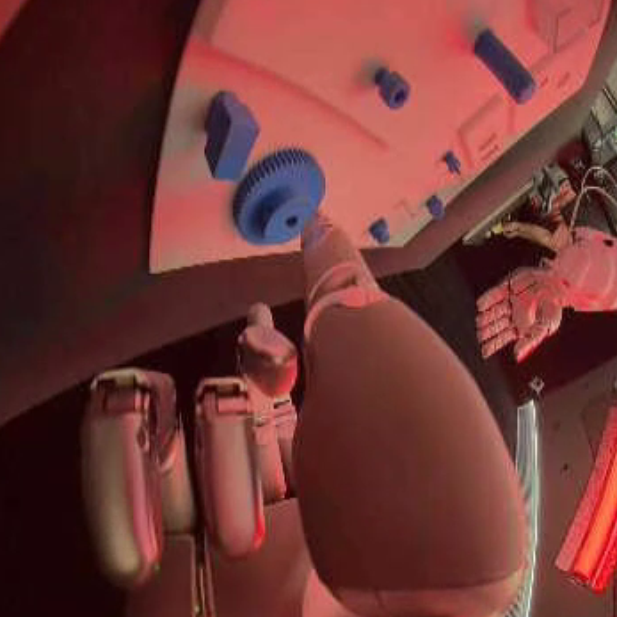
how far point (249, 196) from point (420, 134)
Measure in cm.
roughly 14 cm
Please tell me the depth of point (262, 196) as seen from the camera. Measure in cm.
It's 13 cm away.
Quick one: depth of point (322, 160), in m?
Somewhere near 0.15 m.
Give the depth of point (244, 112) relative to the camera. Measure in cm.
Somewhere near 8 cm.
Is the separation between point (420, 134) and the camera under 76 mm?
no
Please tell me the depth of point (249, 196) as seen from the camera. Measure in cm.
13 cm from the camera.
